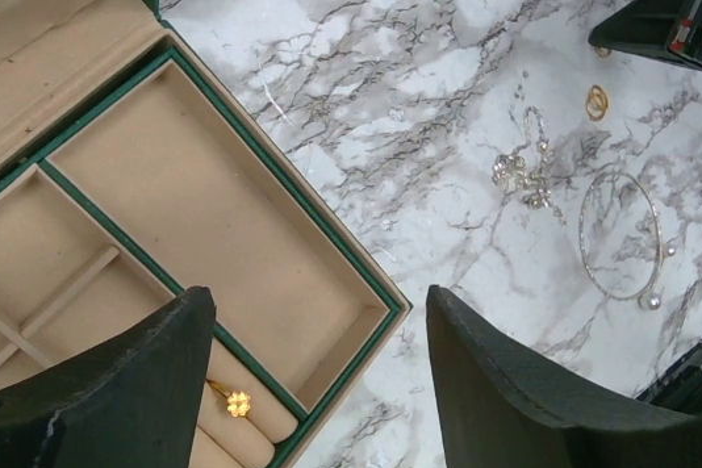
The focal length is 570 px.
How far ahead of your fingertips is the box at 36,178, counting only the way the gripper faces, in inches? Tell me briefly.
About 2.5 inches.
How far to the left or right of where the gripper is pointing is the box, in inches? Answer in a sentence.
That's 4.1 inches to the left.
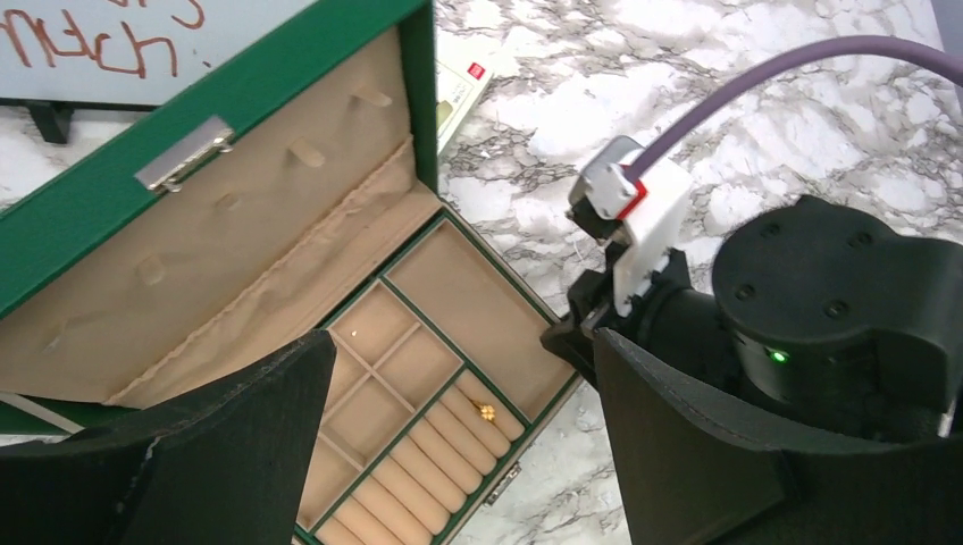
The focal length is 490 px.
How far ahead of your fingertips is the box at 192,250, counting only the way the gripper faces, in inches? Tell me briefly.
About 3.2 inches.
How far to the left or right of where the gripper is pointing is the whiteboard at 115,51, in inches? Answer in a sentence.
That's 9.1 inches to the left.
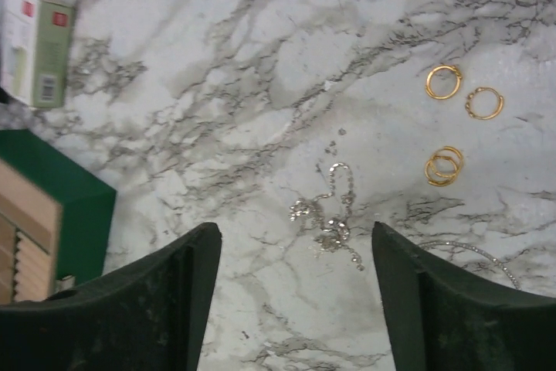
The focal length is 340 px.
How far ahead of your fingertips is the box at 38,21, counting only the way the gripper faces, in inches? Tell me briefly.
About 10.0 inches.
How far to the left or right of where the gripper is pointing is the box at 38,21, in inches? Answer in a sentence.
That's 10.2 inches to the left.
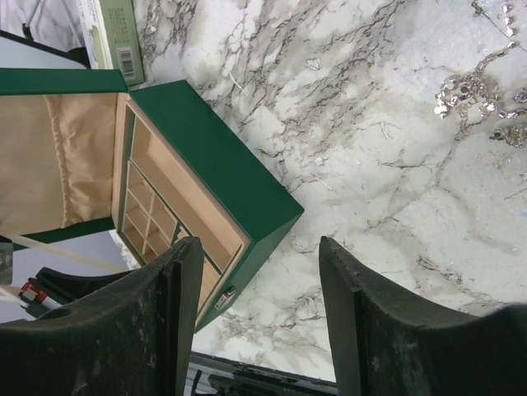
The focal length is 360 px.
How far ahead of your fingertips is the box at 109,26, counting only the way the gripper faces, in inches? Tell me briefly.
About 10.5 inches.
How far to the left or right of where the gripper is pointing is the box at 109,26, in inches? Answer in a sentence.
That's 6.0 inches to the left.
